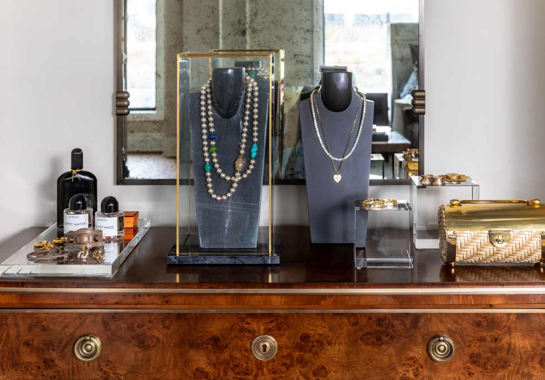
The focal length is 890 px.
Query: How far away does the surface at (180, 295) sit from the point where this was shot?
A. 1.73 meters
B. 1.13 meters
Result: A.
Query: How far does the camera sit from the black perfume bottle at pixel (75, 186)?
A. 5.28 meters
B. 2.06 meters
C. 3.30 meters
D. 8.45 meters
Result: B.
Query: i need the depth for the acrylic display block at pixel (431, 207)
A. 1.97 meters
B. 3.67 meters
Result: A.
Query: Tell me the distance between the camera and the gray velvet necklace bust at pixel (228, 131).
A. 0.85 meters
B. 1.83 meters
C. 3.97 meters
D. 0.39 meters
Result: B.
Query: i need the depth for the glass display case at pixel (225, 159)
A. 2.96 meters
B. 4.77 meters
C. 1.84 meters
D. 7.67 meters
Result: C.
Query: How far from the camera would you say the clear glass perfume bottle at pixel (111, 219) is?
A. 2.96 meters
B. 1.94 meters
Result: B.
